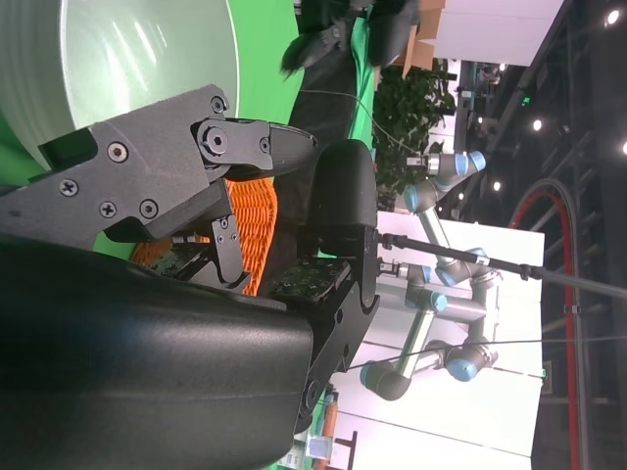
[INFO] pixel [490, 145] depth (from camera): 4.95m
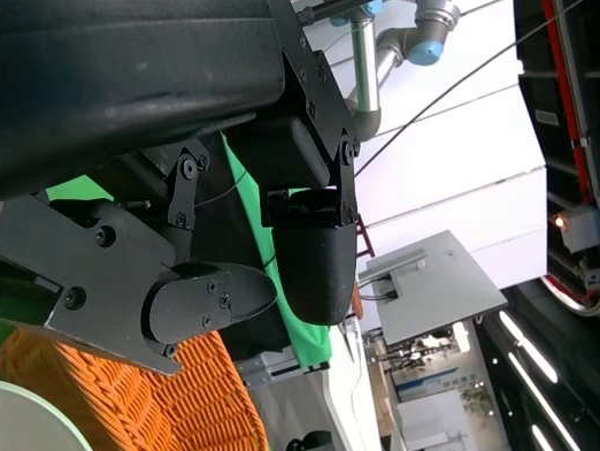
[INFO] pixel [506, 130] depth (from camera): 1.88m
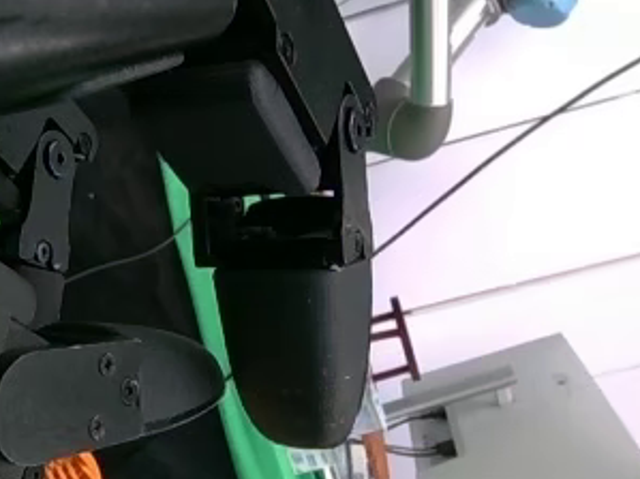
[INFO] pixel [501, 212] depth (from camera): 1.95m
